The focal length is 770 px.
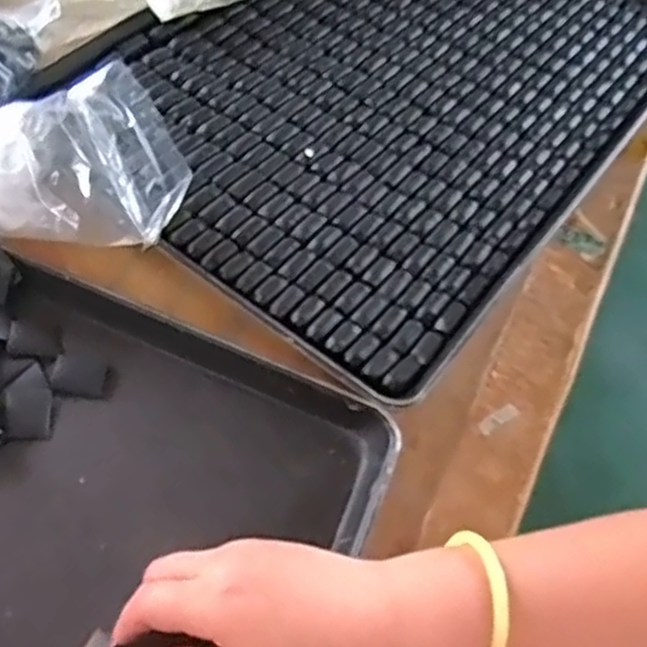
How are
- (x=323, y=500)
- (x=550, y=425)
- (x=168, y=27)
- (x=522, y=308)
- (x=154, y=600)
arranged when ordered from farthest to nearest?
(x=168, y=27)
(x=522, y=308)
(x=550, y=425)
(x=323, y=500)
(x=154, y=600)

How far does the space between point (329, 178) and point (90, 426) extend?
26.4 cm

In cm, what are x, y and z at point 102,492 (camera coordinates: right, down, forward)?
(-12.7, 9.7, 43.8)

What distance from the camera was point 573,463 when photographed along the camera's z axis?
4.627 feet

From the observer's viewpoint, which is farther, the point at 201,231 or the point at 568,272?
the point at 568,272

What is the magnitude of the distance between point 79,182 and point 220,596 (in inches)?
11.41

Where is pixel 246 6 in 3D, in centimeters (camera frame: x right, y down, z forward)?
(-7.0, -28.9, 68.7)

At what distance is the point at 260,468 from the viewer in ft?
1.537

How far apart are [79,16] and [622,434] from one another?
46.91 inches

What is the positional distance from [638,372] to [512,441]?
1.101 m

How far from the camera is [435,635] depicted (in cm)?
35.0

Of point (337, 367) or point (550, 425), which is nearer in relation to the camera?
point (337, 367)

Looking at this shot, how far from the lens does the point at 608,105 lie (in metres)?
0.712

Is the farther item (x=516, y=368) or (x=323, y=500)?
(x=516, y=368)

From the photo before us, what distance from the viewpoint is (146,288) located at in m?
0.532

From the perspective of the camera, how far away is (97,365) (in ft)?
1.586

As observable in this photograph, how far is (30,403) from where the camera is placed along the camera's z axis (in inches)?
18.10

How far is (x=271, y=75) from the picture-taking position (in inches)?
25.54

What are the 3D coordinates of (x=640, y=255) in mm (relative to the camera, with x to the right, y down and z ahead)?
(676, -147, 1698)

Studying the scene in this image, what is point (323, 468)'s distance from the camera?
0.478 m

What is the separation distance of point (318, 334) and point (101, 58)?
31.6cm

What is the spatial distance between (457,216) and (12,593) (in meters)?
0.399

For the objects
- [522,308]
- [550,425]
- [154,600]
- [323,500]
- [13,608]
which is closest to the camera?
[154,600]
